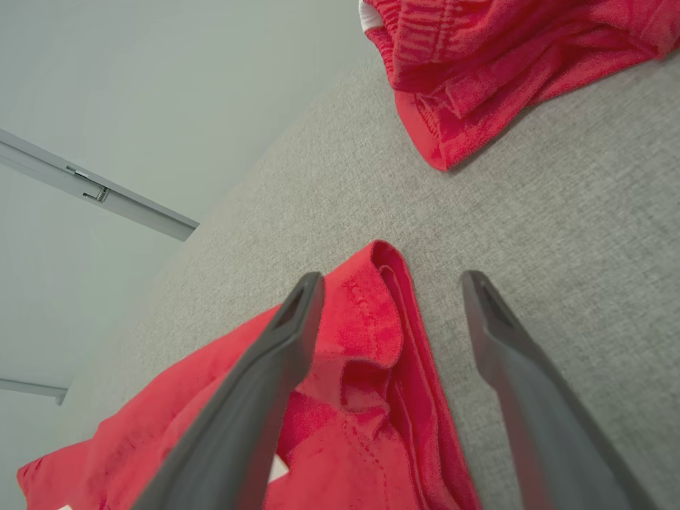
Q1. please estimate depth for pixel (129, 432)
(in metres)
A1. approx. 0.22 m

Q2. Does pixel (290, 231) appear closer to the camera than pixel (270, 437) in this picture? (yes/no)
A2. no

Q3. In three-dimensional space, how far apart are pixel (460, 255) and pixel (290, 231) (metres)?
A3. approx. 0.12 m

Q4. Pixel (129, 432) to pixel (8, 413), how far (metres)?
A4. approx. 1.25 m

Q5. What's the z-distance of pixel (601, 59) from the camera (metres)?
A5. approx. 0.11 m

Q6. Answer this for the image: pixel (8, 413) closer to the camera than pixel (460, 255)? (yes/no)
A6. no

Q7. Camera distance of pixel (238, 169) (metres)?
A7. approx. 0.68 m

